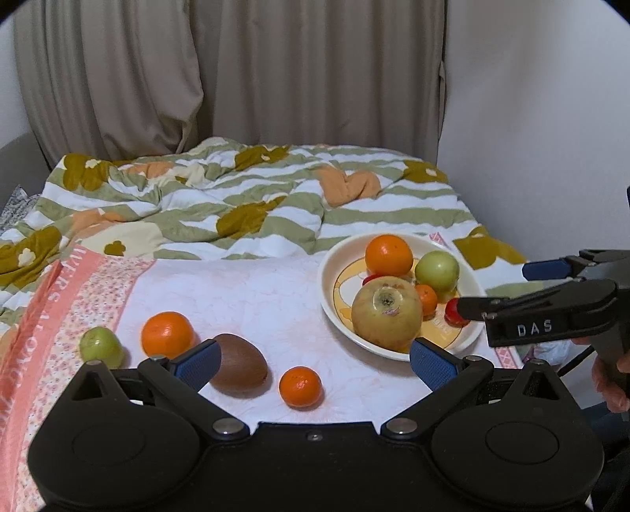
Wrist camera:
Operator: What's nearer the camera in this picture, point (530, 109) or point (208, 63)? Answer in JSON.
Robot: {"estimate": "point (530, 109)"}
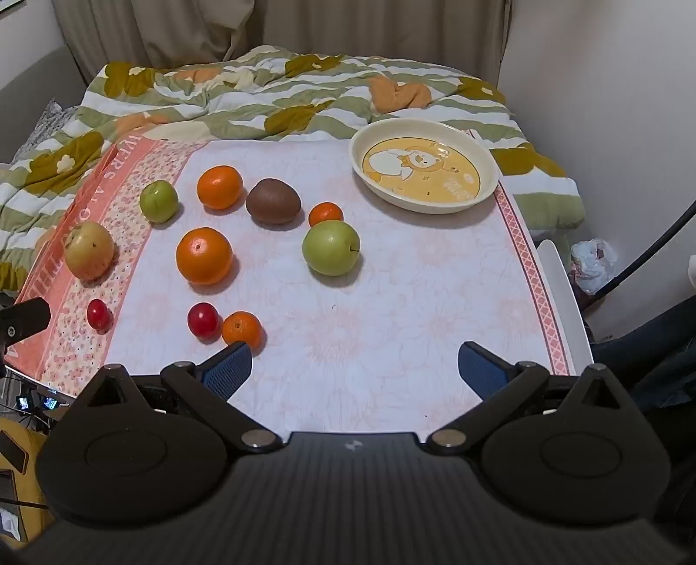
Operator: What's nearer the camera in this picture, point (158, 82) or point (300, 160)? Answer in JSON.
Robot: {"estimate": "point (300, 160)"}
